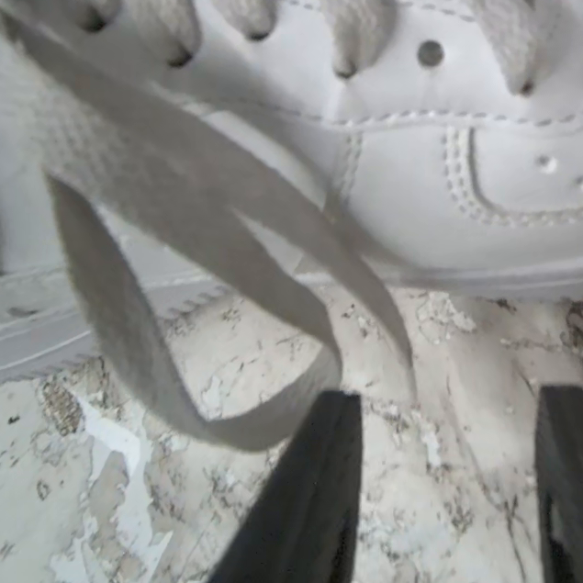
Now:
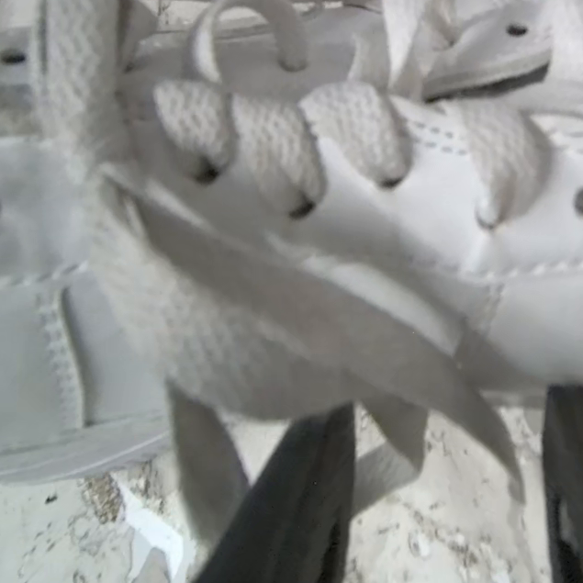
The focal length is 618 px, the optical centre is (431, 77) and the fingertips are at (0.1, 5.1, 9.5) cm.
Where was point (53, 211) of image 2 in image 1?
out of view
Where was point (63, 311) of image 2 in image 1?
out of view
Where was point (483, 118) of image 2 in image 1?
out of view
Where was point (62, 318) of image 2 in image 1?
out of view
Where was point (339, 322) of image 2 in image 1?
[204, 148]
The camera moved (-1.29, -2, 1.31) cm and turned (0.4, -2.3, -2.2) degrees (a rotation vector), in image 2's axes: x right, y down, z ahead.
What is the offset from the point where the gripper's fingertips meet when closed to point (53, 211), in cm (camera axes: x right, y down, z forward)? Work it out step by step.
Same point in image 1: out of view, so can't triangulate
Estimated depth ≈ 7.9 cm
Right of the camera = (x - centre x) * depth / focal length = (53 - 431) * 7.9 / 618 = -4.8 cm
Down from the camera = (y - centre y) * depth / focal length = (211 - 77) * 7.9 / 618 = 1.7 cm
From the fingertips = (right, down, depth) - fingertips = (-4.8, 1.7, 7.9) - (0.1, 5.1, 9.5) = (-4.9, -3.4, -1.6) cm
Is that point where the fingertips would close? no
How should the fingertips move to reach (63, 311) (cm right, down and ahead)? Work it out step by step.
Same point in image 1: out of view, so can't triangulate
Estimated depth ≈ 8.2 cm
Right of the camera ≈ -4.9 cm
Down from the camera ≈ 2.9 cm
From the fingertips = (right, down, depth) - fingertips = (-4.9, 2.9, 8.2) - (0.1, 5.1, 9.5) = (-5.0, -2.2, -1.3) cm
Is that point where the fingertips would close? no
